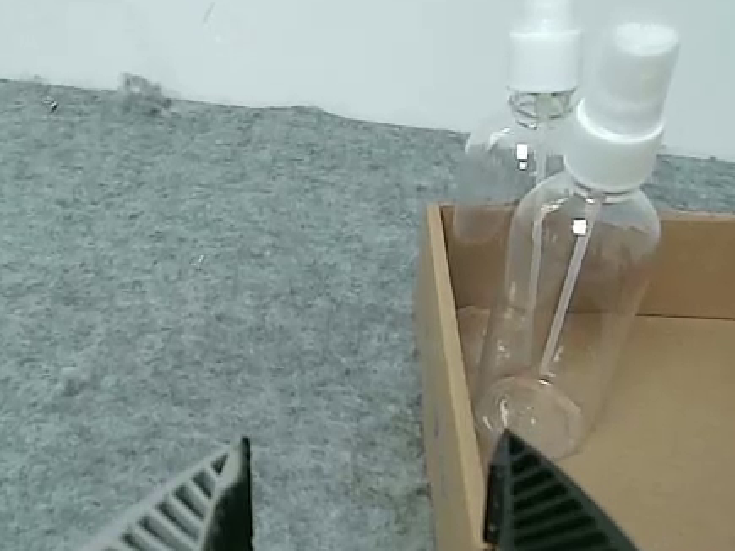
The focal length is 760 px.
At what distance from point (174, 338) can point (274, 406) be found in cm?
5.4

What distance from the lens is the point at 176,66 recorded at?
1.611ft

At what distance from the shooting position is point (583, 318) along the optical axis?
0.861 ft

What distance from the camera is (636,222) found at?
0.795ft

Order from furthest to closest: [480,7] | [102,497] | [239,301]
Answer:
[480,7] > [239,301] > [102,497]

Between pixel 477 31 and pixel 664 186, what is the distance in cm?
13.8

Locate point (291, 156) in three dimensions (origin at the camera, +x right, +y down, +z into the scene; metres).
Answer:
(-0.041, -0.064, 0.417)

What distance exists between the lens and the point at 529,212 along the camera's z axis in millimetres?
256

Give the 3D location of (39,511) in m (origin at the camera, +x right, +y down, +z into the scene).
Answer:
(-0.106, 0.076, 0.238)

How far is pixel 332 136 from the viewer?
43.6cm

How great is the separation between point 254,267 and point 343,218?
6.0cm

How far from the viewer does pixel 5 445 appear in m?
0.256

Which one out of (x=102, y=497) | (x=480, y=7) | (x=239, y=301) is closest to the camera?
(x=102, y=497)

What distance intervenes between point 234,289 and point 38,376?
0.281 ft

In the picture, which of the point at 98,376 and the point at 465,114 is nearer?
the point at 98,376

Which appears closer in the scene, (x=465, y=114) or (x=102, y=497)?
(x=102, y=497)

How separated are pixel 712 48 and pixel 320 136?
21.3 centimetres

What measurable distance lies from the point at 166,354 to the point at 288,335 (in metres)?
0.048

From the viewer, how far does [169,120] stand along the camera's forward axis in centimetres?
43.5

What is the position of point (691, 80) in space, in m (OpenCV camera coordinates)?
(0.179, -0.107, 0.442)

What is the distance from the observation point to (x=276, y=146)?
0.423m

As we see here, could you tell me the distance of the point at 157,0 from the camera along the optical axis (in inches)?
18.28

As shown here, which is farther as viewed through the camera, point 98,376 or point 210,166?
point 210,166
